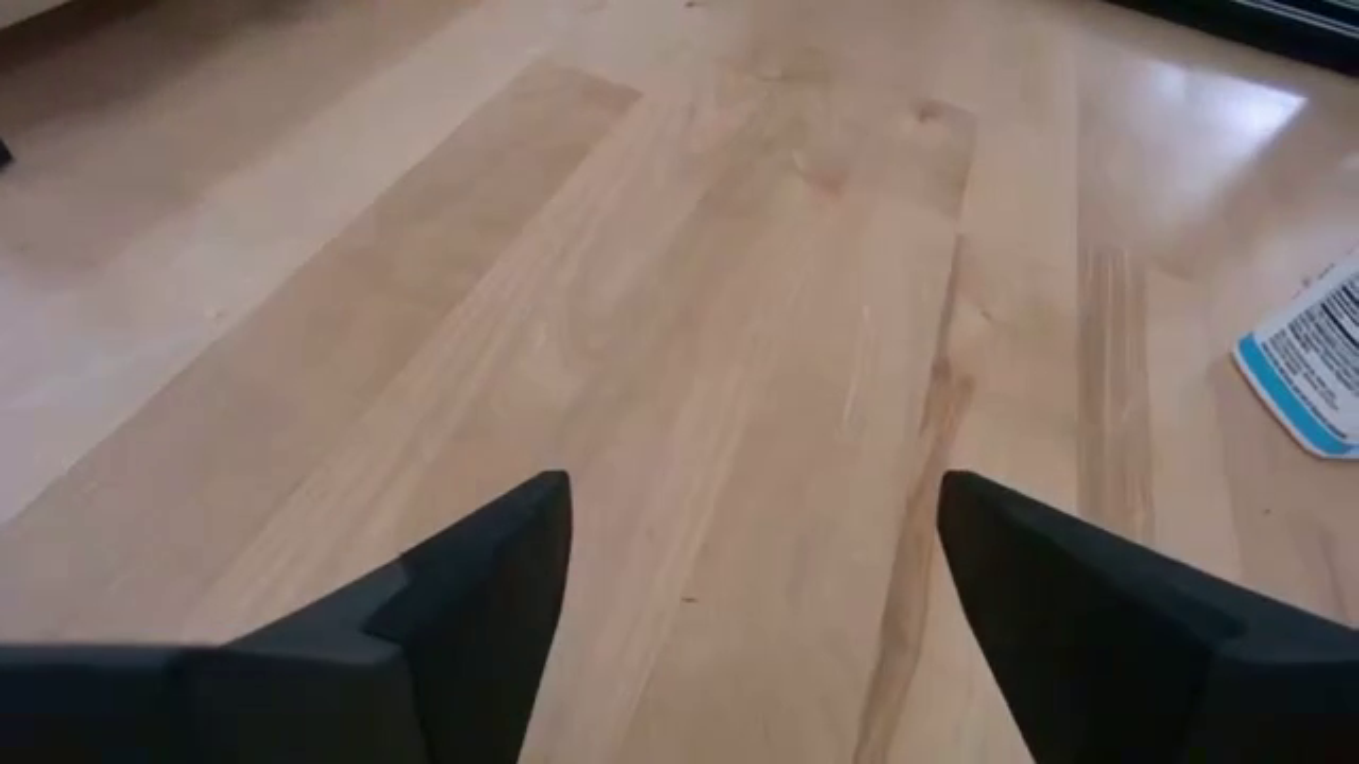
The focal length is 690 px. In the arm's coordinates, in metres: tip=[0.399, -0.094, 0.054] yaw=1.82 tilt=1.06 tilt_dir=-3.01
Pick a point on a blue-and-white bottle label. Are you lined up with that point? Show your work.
Blue-and-white bottle label: at (1306, 363)
Spot straight below the gripper: (678, 640)
Gap right in the picture ≈ 0.195 m
Gap up in the picture ≈ 0.089 m
Picture right, in the arm's axes = (cos(yaw), sin(yaw)) = (cos(1.82), sin(1.82)) = (-0.247, 0.969)
Picture up, in the arm's axes = (-sin(yaw), cos(yaw)) = (-0.969, -0.247)
Move = gap right × picture right + gap up × picture up = 0.195 × (-0.247, 0.969) + 0.089 × (-0.969, -0.247) = (-0.134, 0.167) m
New position = tip + move = (0.399, -0.094) + (-0.134, 0.167) = (0.265, 0.073) m
Length of the move = √((-0.134)² + 0.167²) = 0.214 m
Lined up (within 0.02 m)? 0.214 ≥ 0.02, so no
